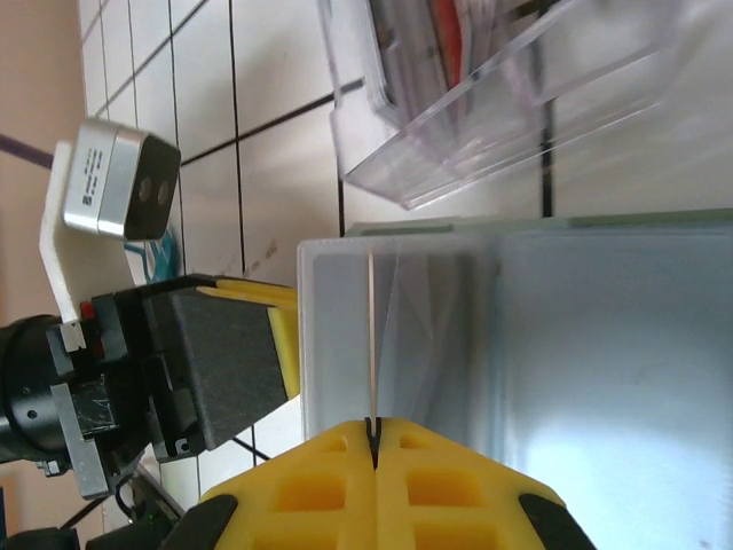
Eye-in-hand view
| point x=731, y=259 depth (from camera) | 10.7 centimetres |
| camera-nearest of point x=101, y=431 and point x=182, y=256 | Point x=101, y=431 |
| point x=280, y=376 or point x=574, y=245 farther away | Point x=280, y=376 |
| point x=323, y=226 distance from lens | 22.3 centimetres |
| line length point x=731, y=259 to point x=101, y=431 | 18.8 centimetres |
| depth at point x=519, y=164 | 14.5 centimetres |
